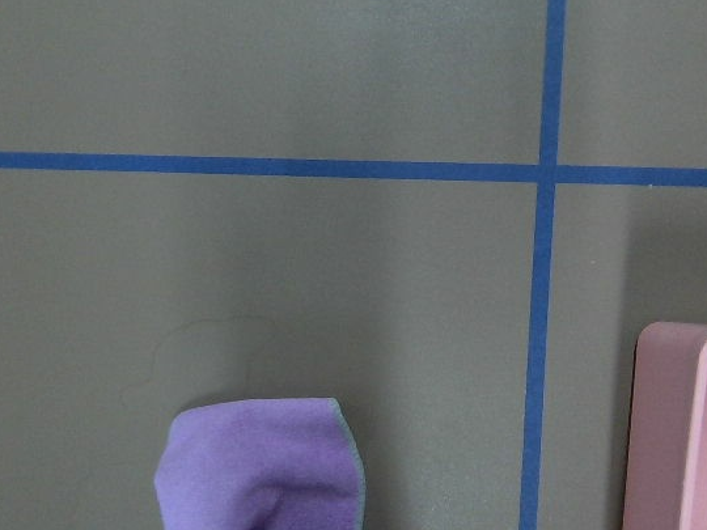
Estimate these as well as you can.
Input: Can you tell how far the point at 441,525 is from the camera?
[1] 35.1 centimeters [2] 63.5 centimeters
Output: [1] 35.1 centimeters
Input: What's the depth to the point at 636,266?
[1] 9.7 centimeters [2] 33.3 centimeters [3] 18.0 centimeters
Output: [2] 33.3 centimeters
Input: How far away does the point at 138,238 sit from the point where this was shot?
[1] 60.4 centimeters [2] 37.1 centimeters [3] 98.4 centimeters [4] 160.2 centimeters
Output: [2] 37.1 centimeters
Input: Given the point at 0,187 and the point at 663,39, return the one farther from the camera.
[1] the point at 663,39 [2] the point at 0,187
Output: [2] the point at 0,187
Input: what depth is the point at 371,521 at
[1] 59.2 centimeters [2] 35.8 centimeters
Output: [2] 35.8 centimeters
